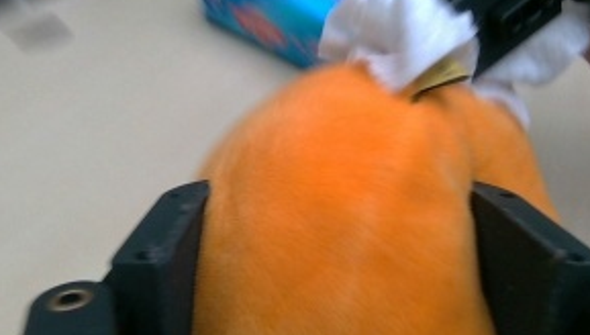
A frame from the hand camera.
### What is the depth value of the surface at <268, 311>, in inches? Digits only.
2.9

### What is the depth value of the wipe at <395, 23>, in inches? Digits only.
4.3

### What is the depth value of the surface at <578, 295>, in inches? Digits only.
2.6

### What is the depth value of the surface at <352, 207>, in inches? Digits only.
3.5

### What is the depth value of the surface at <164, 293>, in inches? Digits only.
2.6

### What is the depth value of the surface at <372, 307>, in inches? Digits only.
2.9

